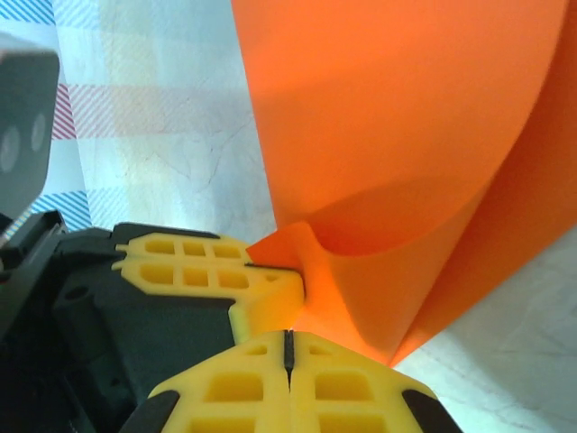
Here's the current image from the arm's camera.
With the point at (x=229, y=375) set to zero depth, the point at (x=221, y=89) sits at 3.7 inches.
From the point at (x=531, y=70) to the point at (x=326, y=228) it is 2.8 inches.
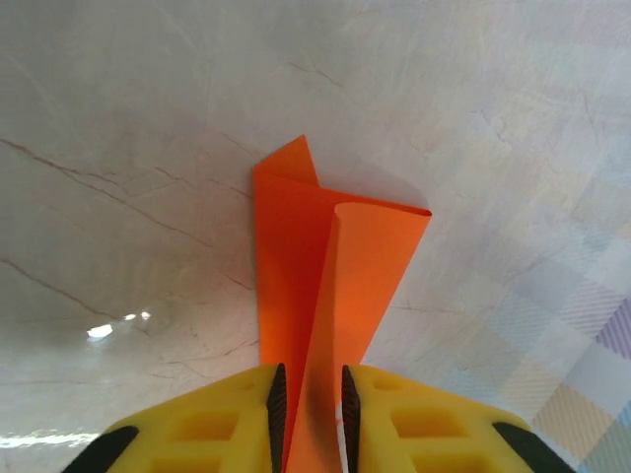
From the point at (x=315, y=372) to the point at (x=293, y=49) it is 2.9 inches.
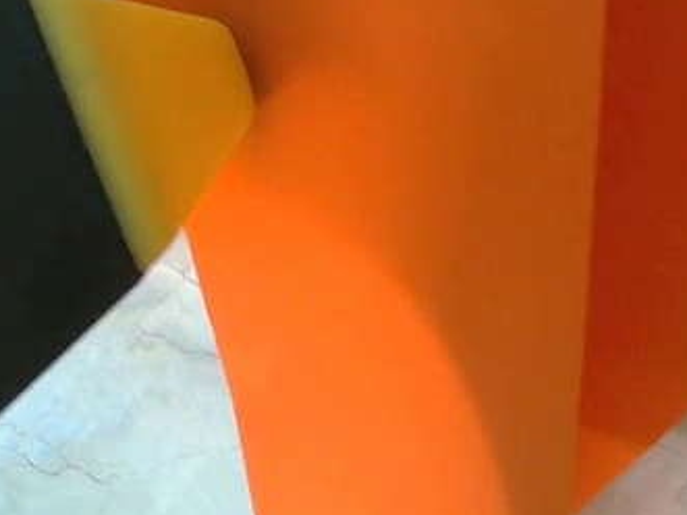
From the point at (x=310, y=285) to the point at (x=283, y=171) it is 0.8 inches.
